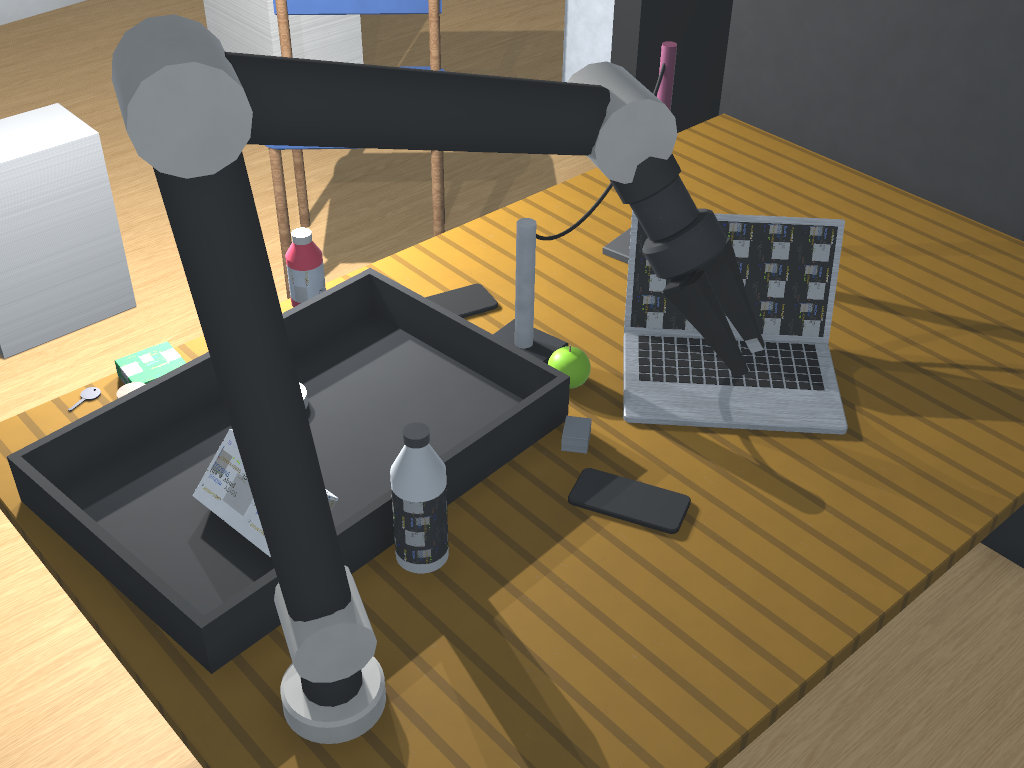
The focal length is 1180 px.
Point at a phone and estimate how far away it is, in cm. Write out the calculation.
Location: (630, 500)
Edge pixels: (575, 485), (684, 516)
Size in pixels = sqrt((684 - 575)**2 + (516 - 485)**2) = 113 px
Actual size ~ 14.4 cm
Distance = focal length * actual size / size in pixels = 1180 * 14.4 / 113 = 150.4 cm
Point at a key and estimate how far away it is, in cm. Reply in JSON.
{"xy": [87, 396], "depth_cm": 166.6}
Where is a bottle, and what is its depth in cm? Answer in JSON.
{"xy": [304, 267], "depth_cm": 179.7}
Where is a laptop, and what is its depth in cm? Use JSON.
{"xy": [786, 319], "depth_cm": 176.5}
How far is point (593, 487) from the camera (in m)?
1.522
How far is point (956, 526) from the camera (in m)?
1.485
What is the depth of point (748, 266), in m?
1.740
